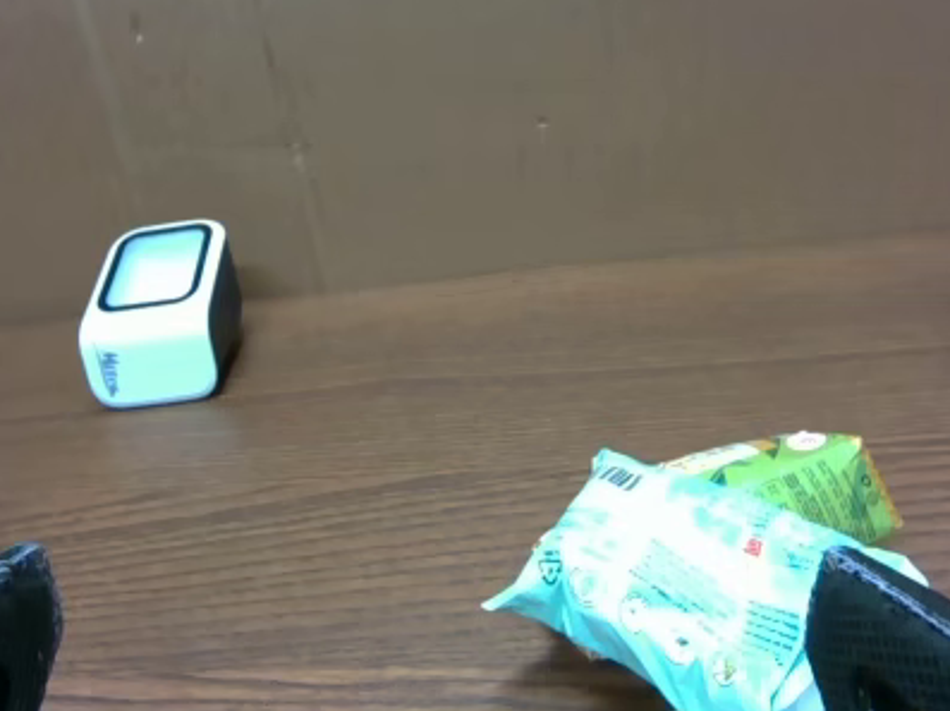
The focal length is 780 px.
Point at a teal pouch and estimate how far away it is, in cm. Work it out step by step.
Pixel: (671, 568)
Endpoints: (654, 683), (754, 498)
Apparent size = sqrt((754 - 654)^2 + (683 - 498)^2) = 210 px
Real size: about 7.0 cm
Distance from the camera = focal length * real size / apparent size = 780 * 7.0 / 210 = 26.0 cm
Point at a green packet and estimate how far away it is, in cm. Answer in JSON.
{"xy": [805, 470], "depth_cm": 29.4}
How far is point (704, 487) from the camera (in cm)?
27.6
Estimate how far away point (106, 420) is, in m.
0.521
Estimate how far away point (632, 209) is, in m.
0.608
